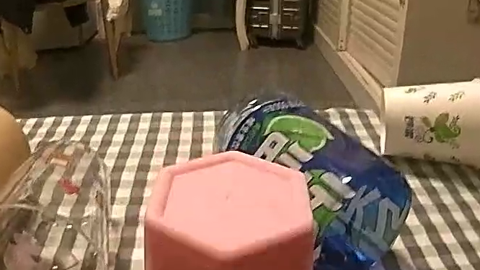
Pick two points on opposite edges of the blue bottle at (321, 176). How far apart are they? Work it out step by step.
Actual size ≈ 11.3 cm
Edge pixels: (260, 98), (382, 255)
Size in pixels = √((382 - 260)² + (255 - 98)²) = 199 px
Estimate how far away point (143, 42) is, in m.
2.45
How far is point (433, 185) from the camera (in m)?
0.31
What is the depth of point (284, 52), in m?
2.29
